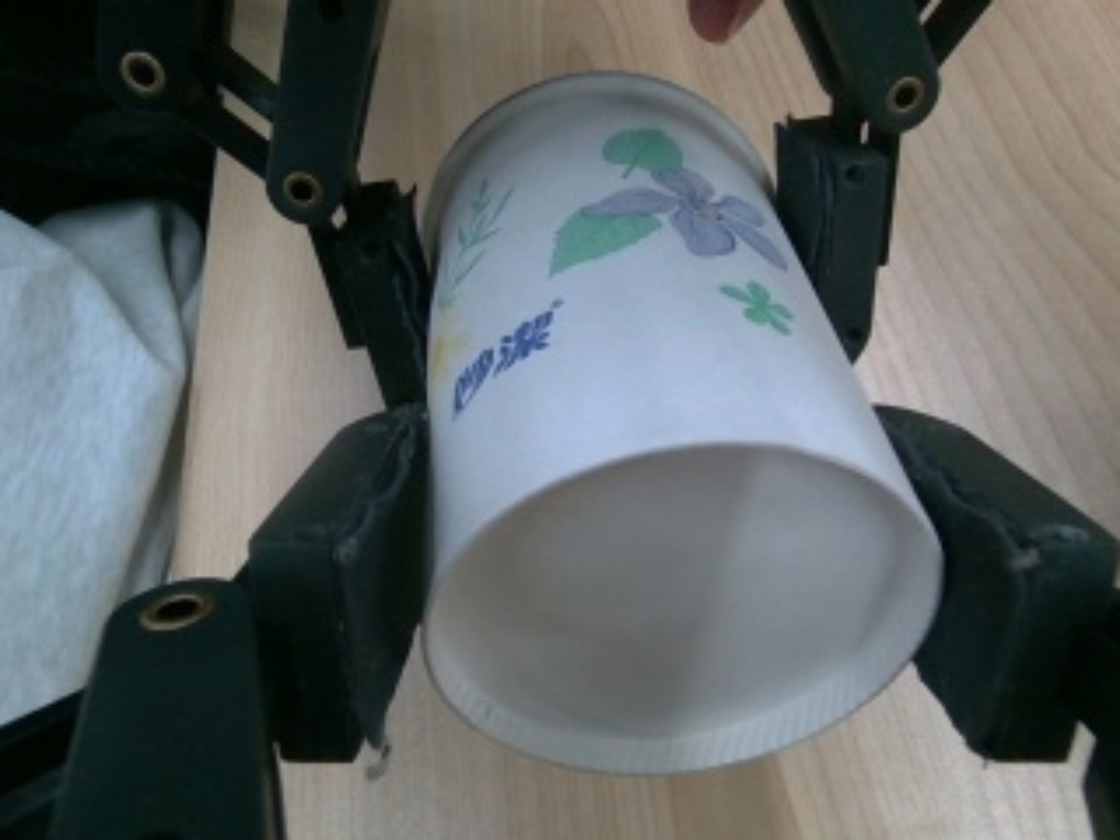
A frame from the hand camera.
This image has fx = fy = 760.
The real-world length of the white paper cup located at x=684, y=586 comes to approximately 8.5 centimetres.
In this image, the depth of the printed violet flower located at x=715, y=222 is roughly 8.3 centimetres.
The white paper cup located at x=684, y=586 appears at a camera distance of 7.0 centimetres.
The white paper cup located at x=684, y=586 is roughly 4.4 centimetres across.
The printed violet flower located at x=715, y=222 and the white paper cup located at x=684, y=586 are 3.9 centimetres apart.
